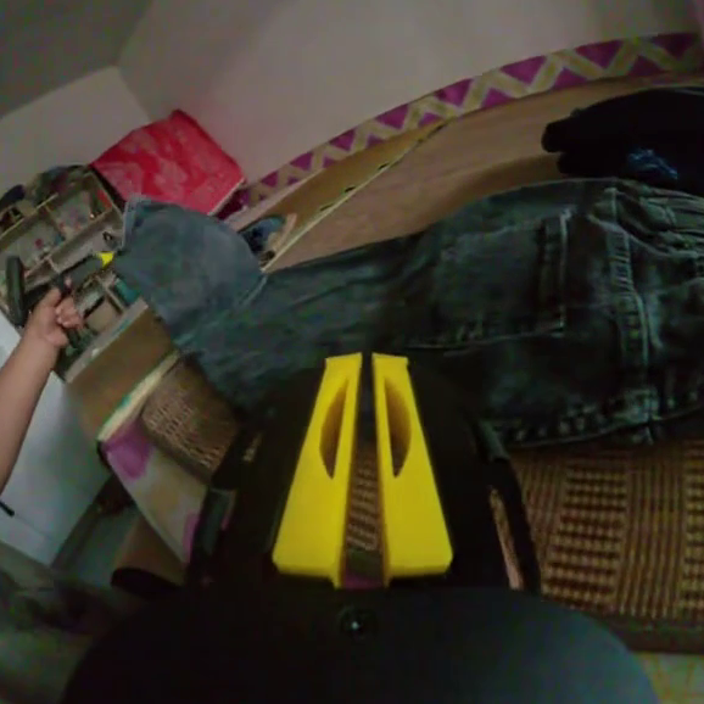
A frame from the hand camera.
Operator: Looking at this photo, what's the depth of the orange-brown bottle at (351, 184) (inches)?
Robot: no orange-brown bottle visible
